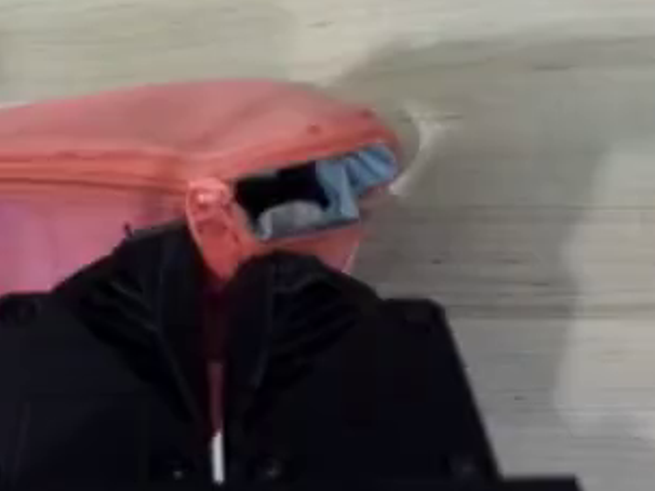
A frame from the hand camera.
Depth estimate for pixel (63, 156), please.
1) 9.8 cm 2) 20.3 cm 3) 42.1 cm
2

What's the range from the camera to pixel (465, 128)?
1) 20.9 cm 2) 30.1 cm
2

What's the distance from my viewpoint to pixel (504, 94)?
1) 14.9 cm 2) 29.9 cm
2

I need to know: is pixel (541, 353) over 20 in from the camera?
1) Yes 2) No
2

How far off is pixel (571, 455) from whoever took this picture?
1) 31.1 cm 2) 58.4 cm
1

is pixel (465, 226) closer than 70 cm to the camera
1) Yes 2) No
1

